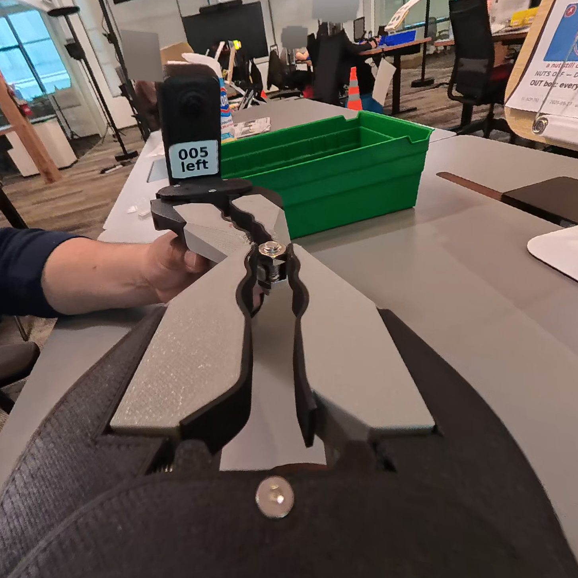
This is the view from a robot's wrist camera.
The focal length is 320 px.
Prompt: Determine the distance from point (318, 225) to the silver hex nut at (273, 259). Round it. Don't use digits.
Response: Thirty-one centimetres

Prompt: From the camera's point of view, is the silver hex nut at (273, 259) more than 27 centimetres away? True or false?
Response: False

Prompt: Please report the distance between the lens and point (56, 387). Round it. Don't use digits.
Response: Twenty-nine centimetres

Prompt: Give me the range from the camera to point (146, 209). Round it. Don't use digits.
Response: Sixty-three centimetres

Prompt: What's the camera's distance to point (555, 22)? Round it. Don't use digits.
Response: Twenty-six centimetres

